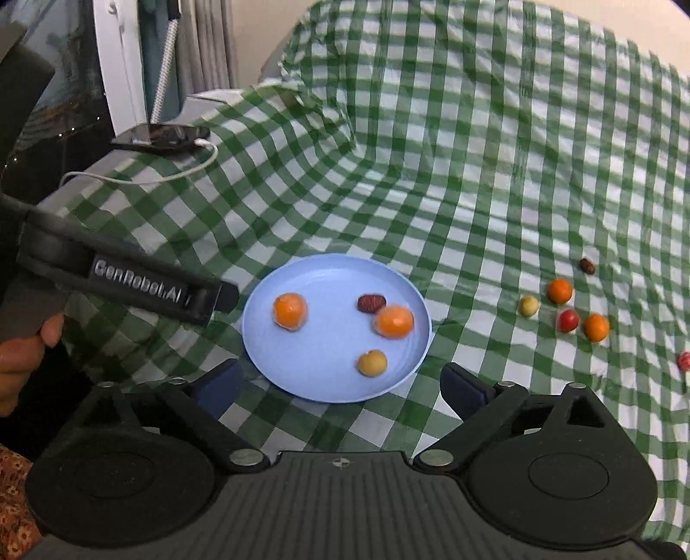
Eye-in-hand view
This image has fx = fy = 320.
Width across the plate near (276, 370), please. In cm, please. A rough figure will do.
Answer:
20 cm
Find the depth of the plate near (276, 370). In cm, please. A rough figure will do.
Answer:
31 cm
